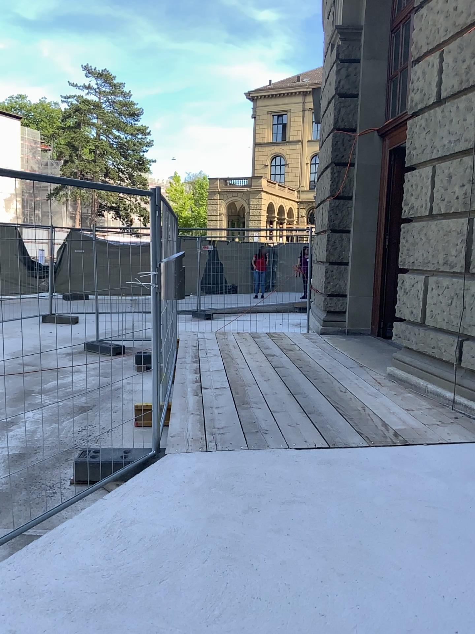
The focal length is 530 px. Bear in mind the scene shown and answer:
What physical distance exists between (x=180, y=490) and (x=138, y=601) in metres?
0.88

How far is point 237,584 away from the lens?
2217 mm

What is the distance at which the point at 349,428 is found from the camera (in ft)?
13.0

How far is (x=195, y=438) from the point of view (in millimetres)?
3820

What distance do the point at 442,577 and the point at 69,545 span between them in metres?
1.70

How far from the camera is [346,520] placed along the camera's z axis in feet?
8.82

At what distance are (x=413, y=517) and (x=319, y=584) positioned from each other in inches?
29.8

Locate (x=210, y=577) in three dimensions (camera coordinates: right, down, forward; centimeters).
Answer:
(-11, 115, 226)

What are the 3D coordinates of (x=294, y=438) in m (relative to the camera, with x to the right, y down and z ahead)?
(0.42, 0.92, 3.79)

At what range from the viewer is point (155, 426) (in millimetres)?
3588

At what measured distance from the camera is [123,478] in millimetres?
3404

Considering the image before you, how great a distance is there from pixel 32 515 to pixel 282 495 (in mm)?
1549

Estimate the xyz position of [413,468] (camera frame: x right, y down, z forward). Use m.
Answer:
(1.10, 0.98, 3.28)

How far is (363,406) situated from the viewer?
4.46 metres

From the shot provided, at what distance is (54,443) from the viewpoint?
424cm

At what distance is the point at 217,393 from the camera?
4.85m
